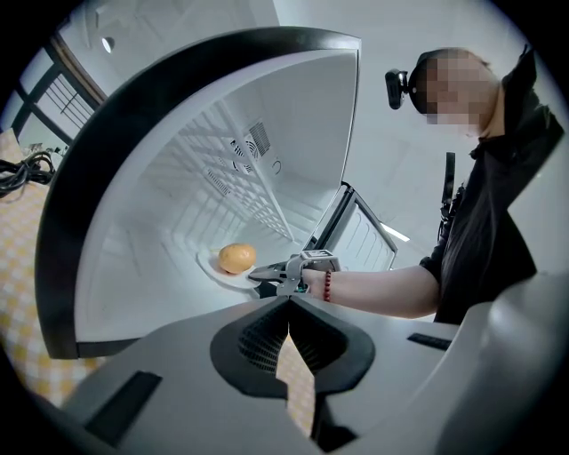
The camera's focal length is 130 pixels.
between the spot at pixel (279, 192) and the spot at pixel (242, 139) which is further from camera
The spot at pixel (279, 192) sits farther back.
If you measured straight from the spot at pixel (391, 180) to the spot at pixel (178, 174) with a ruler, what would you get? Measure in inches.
Approximately 144.5 in.
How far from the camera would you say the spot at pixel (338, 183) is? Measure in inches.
15.8 in, roughly.
